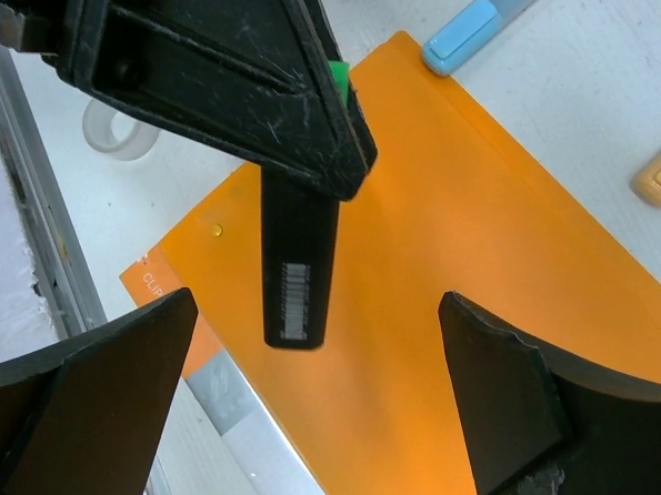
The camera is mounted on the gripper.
**Question:** For the log: distance between the black marker at pixel (298, 265) and the point at (272, 86)?
[A] 0.020m
[B] 0.029m
[C] 0.058m
[D] 0.041m
**Answer:** [C]

**Question:** For the log: distance between the point at (264, 143) and the point at (326, 81)?
[A] 0.015m
[B] 0.025m
**Answer:** [B]

**Question:** For the log: distance between the point at (126, 444) and the point at (551, 438)?
[A] 0.142m
[B] 0.094m
**Answer:** [B]

**Question:** For the log: distance between the point at (509, 427) and the point at (344, 117)?
[A] 0.058m
[B] 0.145m
[C] 0.231m
[D] 0.092m
**Answer:** [D]

**Question:** Estimate how far from the lens the black marker at pixel (298, 265) is.
[A] 0.101m
[B] 0.069m
[C] 0.148m
[D] 0.047m
**Answer:** [C]

